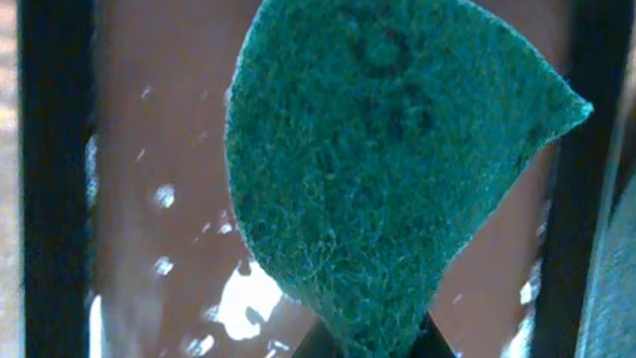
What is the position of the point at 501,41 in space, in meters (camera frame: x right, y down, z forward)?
(0.032, -0.024, 0.080)

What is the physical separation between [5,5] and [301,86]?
162mm

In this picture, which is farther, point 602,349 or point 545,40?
point 602,349

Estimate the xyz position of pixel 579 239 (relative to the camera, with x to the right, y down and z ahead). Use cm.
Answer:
(9.2, 2.1, 16.0)

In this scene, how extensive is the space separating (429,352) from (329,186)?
0.099 ft

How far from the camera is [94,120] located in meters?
0.18

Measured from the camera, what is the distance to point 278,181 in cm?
8.3

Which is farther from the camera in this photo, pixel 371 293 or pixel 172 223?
pixel 172 223

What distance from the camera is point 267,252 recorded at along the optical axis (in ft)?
0.28

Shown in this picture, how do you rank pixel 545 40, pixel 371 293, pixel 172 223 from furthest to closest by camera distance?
pixel 172 223 → pixel 545 40 → pixel 371 293

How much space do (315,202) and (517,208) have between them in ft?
0.42

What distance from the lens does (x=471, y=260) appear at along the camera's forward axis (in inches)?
7.35

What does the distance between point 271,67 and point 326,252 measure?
33 mm

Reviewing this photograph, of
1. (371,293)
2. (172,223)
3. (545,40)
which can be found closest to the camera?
(371,293)

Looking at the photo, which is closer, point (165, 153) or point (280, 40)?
point (280, 40)

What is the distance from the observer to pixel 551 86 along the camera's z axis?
0.08 metres

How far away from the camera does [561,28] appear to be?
0.17 m

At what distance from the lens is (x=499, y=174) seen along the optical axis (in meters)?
0.08

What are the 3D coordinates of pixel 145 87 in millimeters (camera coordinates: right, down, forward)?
(-63, -34, 182)

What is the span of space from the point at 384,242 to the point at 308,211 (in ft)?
0.04

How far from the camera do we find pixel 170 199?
0.624 ft

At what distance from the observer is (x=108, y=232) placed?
0.631ft

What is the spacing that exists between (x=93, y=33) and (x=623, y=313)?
0.777ft
